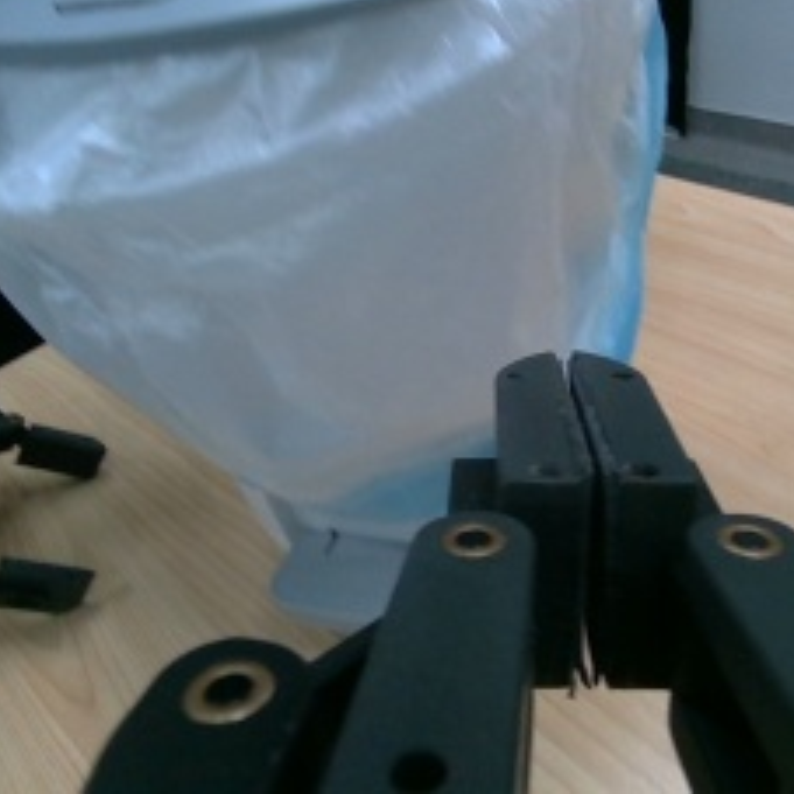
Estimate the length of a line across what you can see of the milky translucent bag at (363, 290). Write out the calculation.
Real size ~ 19.1 cm
Edges: (5, 290), (638, 290)
Apparent size = 638 - 5 = 633 px
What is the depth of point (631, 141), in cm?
23.7
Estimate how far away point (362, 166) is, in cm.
17.4
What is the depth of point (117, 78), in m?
0.172
